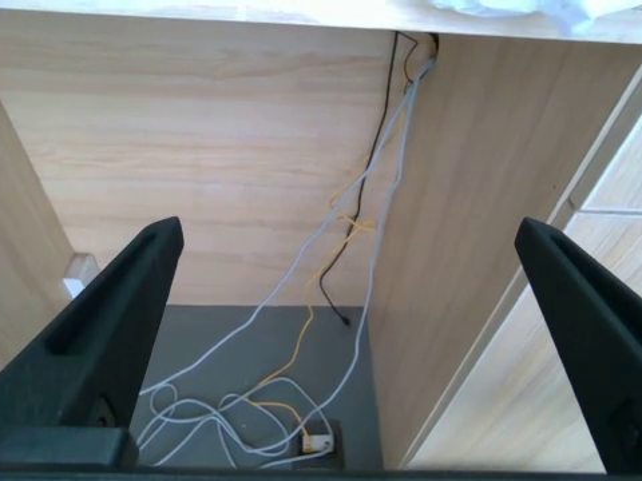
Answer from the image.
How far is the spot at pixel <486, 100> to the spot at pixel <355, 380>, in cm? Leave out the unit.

75.7

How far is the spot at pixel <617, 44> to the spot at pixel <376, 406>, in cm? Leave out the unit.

89.6

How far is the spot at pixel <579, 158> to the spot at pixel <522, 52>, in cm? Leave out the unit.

15.6

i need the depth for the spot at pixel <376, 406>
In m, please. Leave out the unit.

1.040

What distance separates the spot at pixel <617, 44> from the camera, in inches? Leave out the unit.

12.5

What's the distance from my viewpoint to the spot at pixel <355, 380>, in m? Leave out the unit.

1.083

